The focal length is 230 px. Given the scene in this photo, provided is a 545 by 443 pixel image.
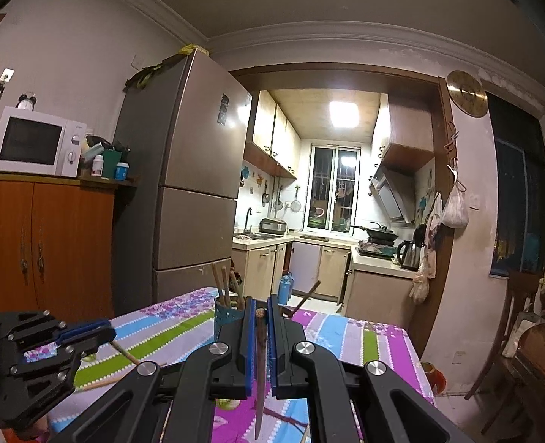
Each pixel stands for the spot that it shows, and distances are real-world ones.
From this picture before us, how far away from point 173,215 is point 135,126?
579mm

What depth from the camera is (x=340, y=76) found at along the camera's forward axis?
136.9cm

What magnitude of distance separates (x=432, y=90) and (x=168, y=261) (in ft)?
6.403

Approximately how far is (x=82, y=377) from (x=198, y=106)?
3.535ft

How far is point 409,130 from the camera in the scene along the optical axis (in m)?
1.404

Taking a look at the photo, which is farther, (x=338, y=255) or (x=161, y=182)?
(x=338, y=255)

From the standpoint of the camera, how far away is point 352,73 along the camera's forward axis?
4.268ft

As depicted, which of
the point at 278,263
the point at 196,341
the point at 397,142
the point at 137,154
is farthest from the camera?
the point at 278,263

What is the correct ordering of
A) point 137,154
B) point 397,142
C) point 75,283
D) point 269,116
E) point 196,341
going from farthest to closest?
1. point 269,116
2. point 397,142
3. point 137,154
4. point 75,283
5. point 196,341

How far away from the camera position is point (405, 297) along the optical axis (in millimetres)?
1373

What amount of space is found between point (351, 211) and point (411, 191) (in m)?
1.534

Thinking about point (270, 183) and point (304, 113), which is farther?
point (270, 183)

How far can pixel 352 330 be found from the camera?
62.4 centimetres

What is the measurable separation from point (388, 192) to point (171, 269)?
216.5 cm

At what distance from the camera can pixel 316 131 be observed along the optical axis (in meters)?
3.195

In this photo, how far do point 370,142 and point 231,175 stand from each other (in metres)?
2.739

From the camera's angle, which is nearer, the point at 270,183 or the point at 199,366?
the point at 199,366

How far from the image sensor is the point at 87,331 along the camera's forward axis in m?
0.133

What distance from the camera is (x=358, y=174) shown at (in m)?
3.408

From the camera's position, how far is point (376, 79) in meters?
1.291

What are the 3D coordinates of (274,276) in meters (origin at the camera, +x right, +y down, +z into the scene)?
(0.023, 0.593, 2.494)

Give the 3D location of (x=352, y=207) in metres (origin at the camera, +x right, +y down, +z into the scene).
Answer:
(1.227, -0.226, 3.464)

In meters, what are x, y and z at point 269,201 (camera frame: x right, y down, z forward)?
(-0.039, -0.310, 3.577)
